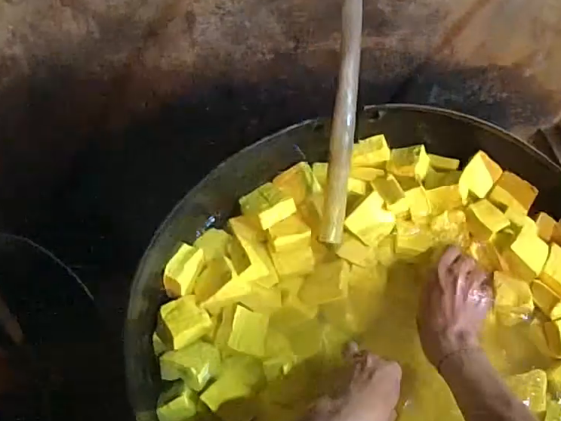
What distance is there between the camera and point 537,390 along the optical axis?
1.425 ft

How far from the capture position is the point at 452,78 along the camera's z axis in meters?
1.10

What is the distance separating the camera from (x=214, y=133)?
1096 mm

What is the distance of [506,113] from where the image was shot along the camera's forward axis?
4.072ft

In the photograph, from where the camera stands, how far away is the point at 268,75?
3.330 feet

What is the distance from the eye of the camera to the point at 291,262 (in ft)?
1.79

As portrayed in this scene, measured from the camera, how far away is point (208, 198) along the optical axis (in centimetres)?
53.2
